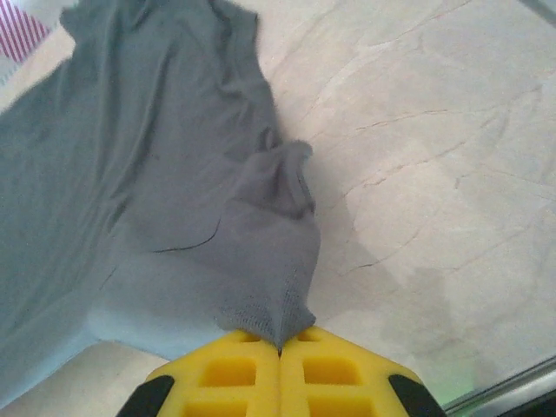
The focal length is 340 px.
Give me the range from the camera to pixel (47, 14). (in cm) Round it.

Pixel (47, 14) sits about 56 cm away.

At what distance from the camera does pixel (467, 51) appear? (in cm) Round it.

29 cm, roughly.

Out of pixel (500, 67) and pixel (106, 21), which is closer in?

Pixel (500, 67).

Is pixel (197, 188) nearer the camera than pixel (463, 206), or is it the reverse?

Pixel (463, 206) is the nearer one.

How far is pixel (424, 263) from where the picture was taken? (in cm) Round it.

About 28 cm.

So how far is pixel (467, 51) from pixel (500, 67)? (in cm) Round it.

My estimate is 3 cm.

